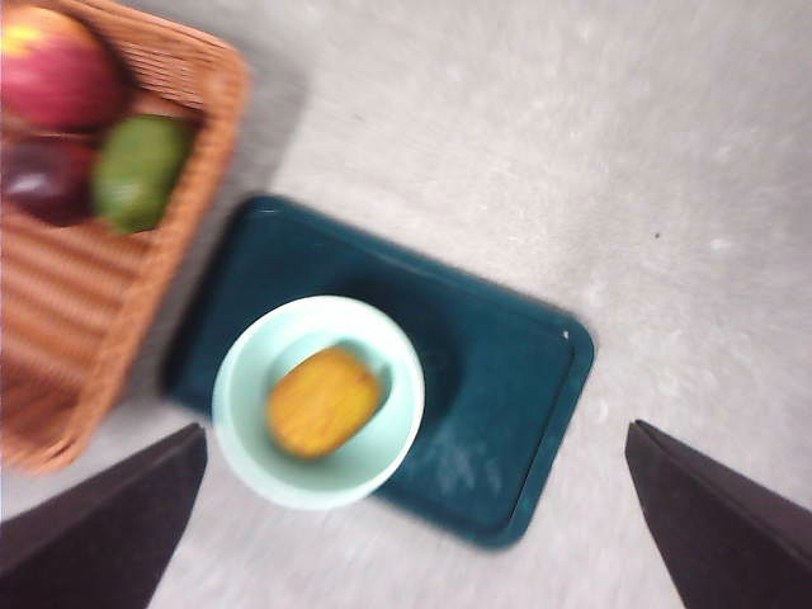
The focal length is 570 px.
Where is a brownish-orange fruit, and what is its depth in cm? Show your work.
Pixel: (324, 401)
Opposite edges: (276, 442), (366, 365)
Size in pixels = √((366 - 276)² + (442 - 365)²) = 118 px
Physical size ≈ 7.3 cm
Distance from the camera = focal length × physical size / size in pixels = 570 × 7.3 / 118 = 35.3 cm
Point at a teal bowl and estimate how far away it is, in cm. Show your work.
Pixel: (242, 395)
Opposite edges: (240, 480), (396, 324)
Size in pixels = √((396 - 240)² + (480 - 324)²) = 221 px
Physical size ≈ 12.9 cm
Distance from the camera = focal length × physical size / size in pixels = 570 × 12.9 / 221 = 33.3 cm
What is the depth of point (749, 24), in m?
0.400
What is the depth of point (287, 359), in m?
0.366
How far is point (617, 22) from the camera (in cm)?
40.8
